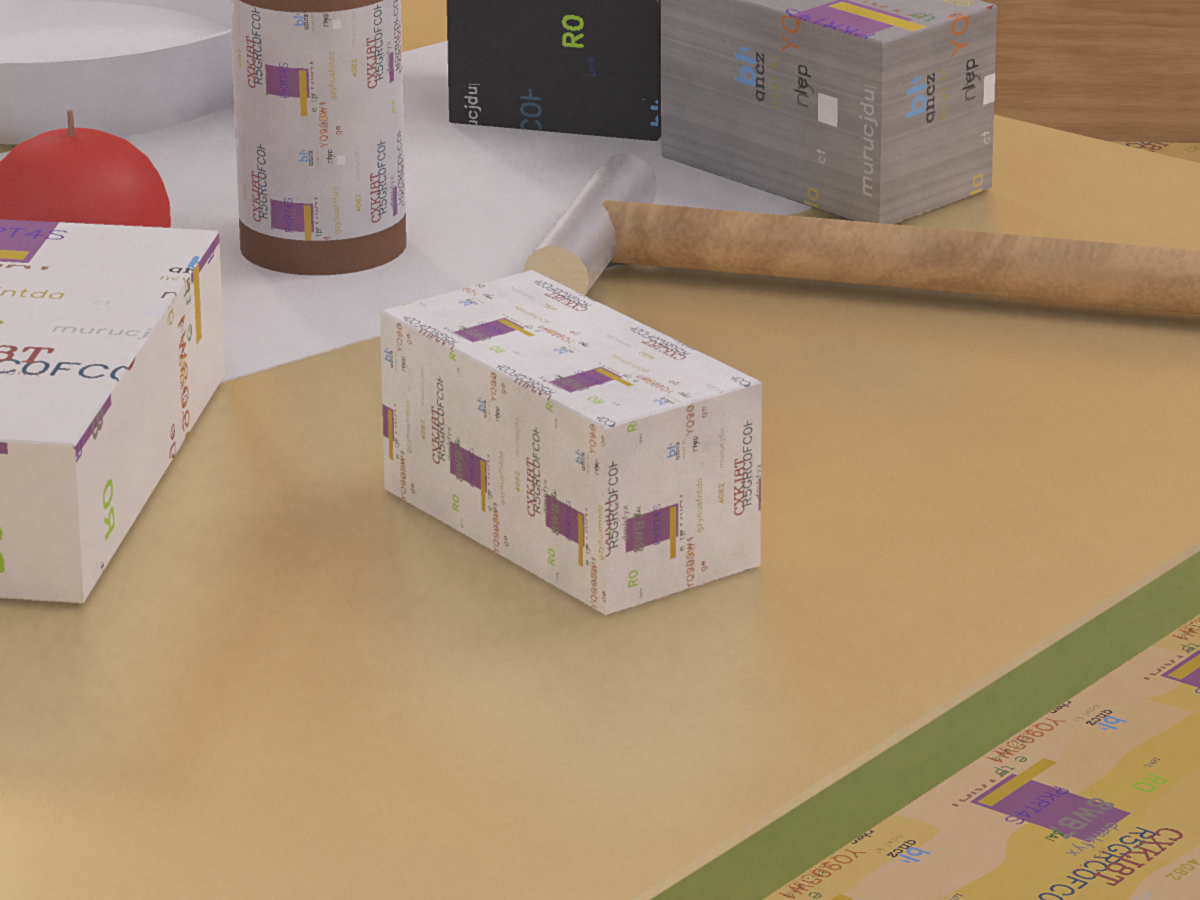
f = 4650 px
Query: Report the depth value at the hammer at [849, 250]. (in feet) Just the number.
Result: 6.0
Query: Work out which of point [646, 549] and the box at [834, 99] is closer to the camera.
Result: point [646, 549]
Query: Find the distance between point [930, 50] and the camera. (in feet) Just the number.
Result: 6.2
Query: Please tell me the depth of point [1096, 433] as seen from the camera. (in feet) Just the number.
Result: 5.6
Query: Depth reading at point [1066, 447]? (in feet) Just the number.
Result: 5.6
